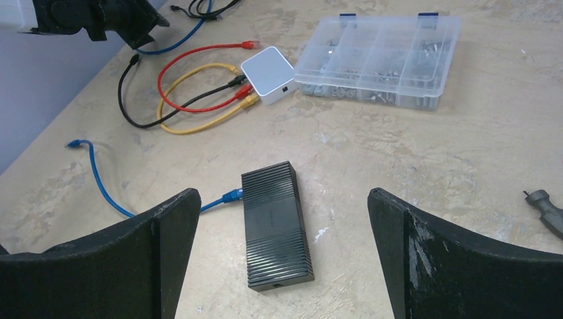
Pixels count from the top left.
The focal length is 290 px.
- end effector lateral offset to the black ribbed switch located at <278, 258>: Left: 0.3 inches.
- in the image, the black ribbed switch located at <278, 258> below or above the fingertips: Below.
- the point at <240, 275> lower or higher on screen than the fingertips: Lower.
